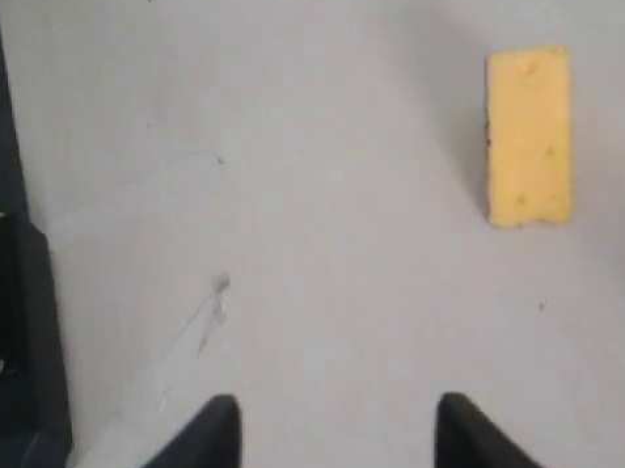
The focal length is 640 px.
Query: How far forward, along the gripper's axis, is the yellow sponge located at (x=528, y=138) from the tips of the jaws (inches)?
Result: 6 inches from the fingertips.
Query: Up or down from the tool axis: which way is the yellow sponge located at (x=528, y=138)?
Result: Move up.
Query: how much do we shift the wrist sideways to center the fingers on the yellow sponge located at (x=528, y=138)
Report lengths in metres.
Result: Just about 0.08 metres to the right.
